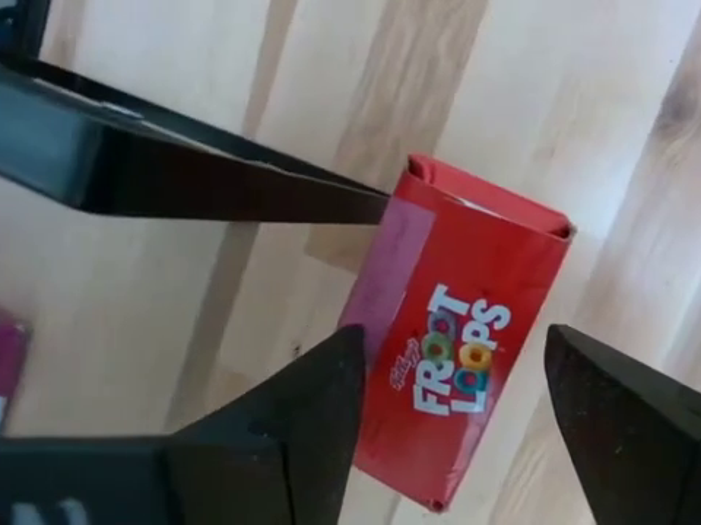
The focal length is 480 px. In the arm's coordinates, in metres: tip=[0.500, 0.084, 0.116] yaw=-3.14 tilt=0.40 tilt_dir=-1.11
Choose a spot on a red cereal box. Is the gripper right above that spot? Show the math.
Red cereal box: pixel (460, 371)
Where the gripper would land: (457, 345)
Offset right in the picture: about 0.001 m
Offset up in the picture: about -0.005 m
Picture right, in the arm's axes = (cos(yaw), sin(yaw)) = (cos(-3.14), sin(-3.14)) = (-1.000, -0.002)
Picture up, in the arm's axes = (-sin(yaw), cos(yaw)) = (0.002, -1.000)
Move = offset right * picture right + offset up * picture up = 0.001 * (-1.000, -0.002) + (-0.005) * (0.002, -1.000) = (-0.001, 0.005) m
Goal = tip + move = (0.500, 0.084) + (-0.001, 0.005) = (0.499, 0.089) m
Length of the move = sqrt((-0.001)^2 + 0.005^2) = 0.005 m
Lined up (within 0.02 m)? 0.005 < 0.02, so yes
